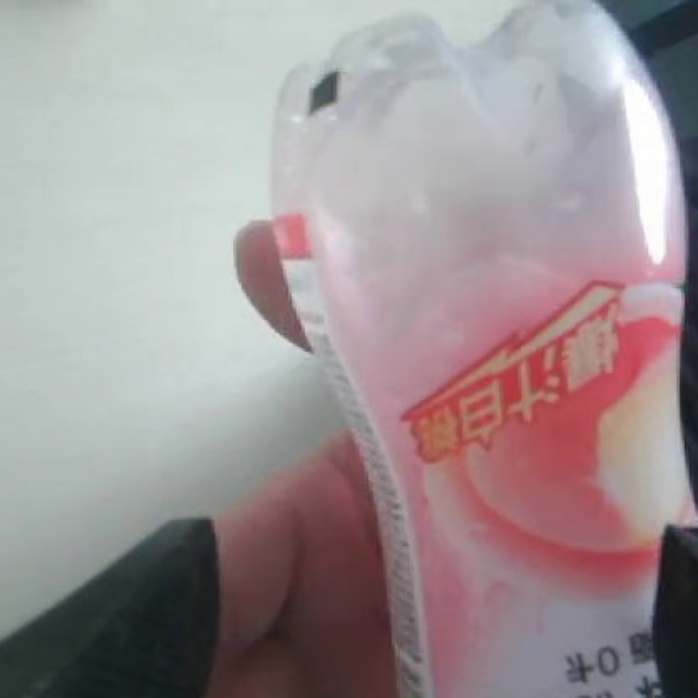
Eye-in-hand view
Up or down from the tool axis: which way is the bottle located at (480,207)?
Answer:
Up
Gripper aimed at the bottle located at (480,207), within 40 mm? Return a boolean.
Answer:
False
